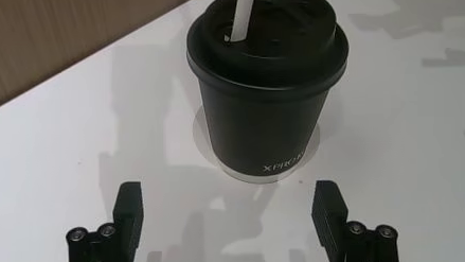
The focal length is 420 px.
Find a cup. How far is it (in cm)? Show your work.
Position in the image: (268, 102)
Edges: (202, 99), (347, 57)
Span in the image = √((347 − 202)² + (99 − 57)²) = 151 px
True span ≈ 7.9 cm
Distance = focal length × true span / span in the image = 420 × 7.9 / 151 = 22.0 cm
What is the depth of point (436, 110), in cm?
32.7
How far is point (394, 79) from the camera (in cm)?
35.4
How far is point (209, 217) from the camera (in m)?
0.255
